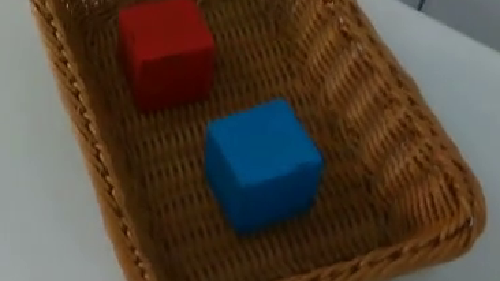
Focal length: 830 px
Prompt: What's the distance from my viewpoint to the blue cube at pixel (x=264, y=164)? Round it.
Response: Depth: 0.45 m.

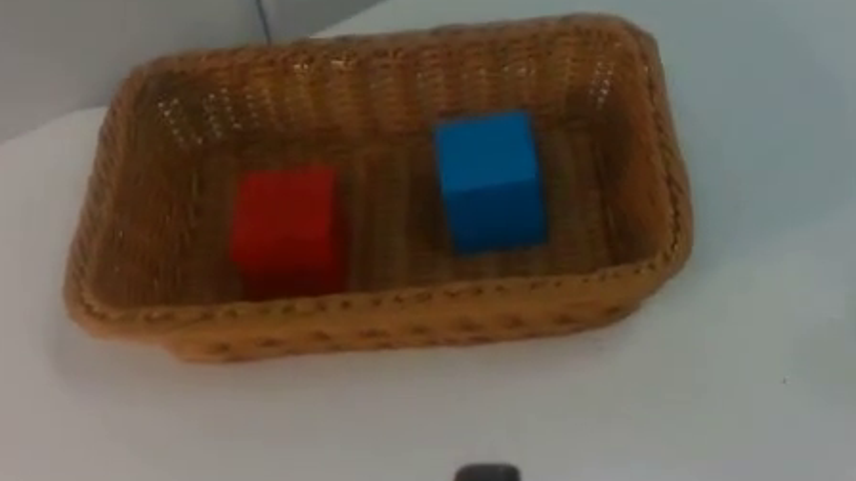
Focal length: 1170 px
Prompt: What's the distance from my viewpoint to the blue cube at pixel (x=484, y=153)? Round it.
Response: Depth: 0.59 m.

